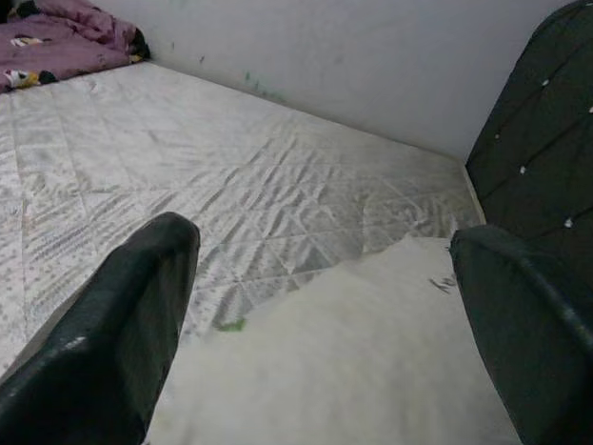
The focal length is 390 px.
What distance is point (124, 178) from the camera at, in m? Answer in a sentence.

It's roughly 0.802 meters from the lens.

Please tell me whether point (515, 72) or point (230, 257) is farther from the camera. Tell me briefly.

Point (515, 72), I'd say.

Point (121, 203): less than 0.3 meters from camera?

No

Say whether point (113, 183) sits closer to the lens than point (442, 347) does.

No

If you measured straight from point (427, 176) to point (113, 183) with a ruler, what would you get, in m? Answer in a sentence.

I'd say 0.864 meters.

